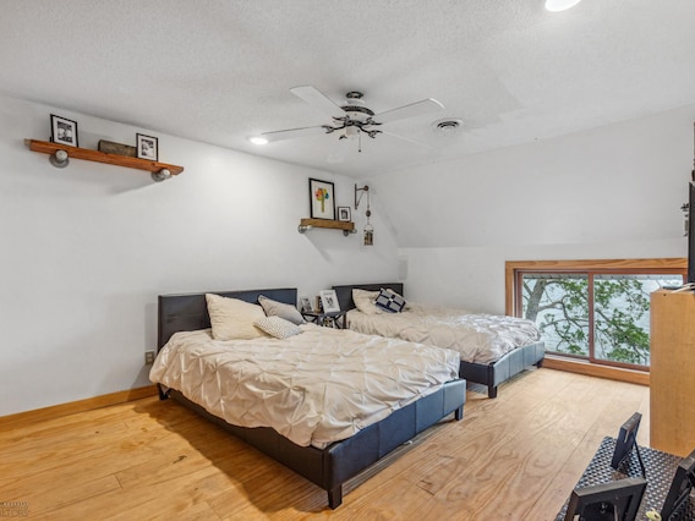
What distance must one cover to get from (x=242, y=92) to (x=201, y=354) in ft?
6.54

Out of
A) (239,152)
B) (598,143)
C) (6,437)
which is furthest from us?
(239,152)

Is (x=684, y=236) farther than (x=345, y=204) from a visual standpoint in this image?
No

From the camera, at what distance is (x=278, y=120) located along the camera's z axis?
3.27 metres

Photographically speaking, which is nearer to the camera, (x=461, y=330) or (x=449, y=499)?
(x=449, y=499)

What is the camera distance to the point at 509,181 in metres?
4.26

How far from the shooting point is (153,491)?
6.85 feet

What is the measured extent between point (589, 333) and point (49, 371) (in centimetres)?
542

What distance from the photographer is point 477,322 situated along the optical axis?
4.17m

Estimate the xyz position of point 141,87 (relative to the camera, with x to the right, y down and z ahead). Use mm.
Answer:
(-1487, -1248, 2707)

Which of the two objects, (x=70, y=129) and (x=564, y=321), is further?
(x=564, y=321)

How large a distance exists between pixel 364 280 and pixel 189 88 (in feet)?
11.7

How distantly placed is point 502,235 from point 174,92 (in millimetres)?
3969

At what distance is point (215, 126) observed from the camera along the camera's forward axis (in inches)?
136

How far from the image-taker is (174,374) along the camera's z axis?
3.09m

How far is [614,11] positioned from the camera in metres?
1.86

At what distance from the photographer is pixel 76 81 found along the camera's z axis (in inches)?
103

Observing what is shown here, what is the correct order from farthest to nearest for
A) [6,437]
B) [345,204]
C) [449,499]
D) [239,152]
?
[345,204], [239,152], [6,437], [449,499]

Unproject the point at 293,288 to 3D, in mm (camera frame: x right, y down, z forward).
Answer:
(-672, 342, 4623)

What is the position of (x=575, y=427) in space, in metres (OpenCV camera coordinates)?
(1.75, 1.28, 2.86)

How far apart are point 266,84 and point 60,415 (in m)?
3.09

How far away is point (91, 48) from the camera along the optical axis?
222cm

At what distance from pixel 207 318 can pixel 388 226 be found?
127 inches
